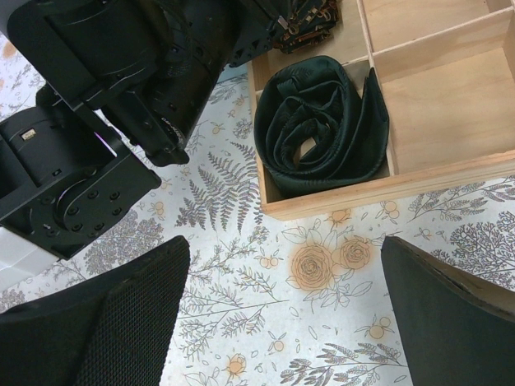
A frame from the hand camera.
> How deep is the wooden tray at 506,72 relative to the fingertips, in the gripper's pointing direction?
roughly 19.3 centimeters
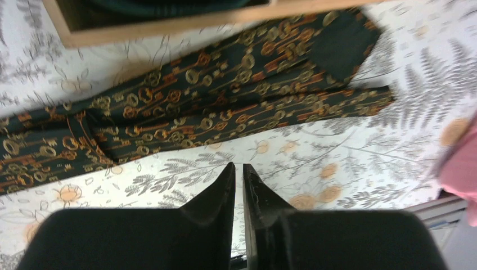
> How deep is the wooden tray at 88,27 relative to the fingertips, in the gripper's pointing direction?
roughly 3.5 centimeters
